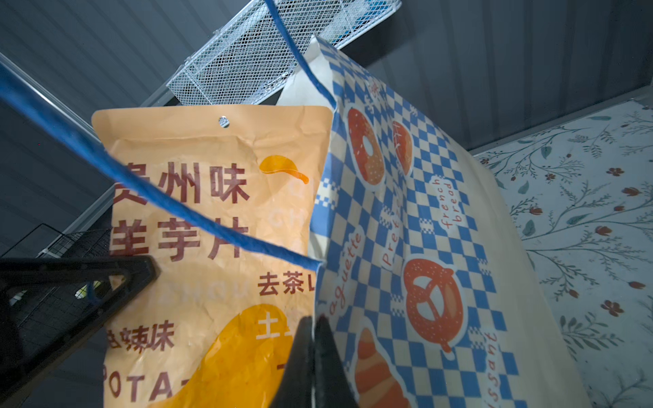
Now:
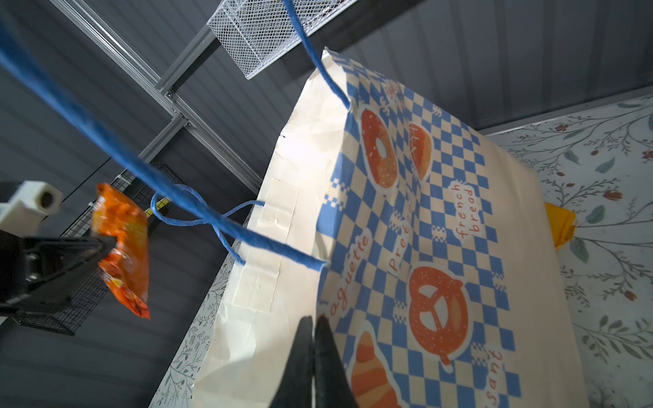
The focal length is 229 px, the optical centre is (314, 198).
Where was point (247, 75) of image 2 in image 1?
hidden
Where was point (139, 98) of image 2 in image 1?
[78, 161]
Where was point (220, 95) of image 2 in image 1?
hidden
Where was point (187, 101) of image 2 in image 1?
hidden
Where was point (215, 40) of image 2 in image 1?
[173, 99]
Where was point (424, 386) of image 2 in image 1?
moved
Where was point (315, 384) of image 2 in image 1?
on the gripper
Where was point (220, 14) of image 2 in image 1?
[182, 77]
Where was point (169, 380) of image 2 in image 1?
out of view
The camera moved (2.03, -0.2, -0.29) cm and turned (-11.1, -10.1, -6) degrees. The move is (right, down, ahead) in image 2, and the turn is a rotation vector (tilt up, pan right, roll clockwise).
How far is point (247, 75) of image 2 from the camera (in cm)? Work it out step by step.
In image 1: hidden, so can't triangulate
Estimated depth ~ 45.4 cm
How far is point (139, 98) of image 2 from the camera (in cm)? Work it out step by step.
In image 1: (78, 161)
Lens distortion: small
With the camera's turn undone = (78, 161) rotated by (11.1, 10.1, 6) degrees = (146, 102)
Parallax in x = 146 - 139 = 7 px, too small to triangulate
Estimated depth ~ 69.4 cm
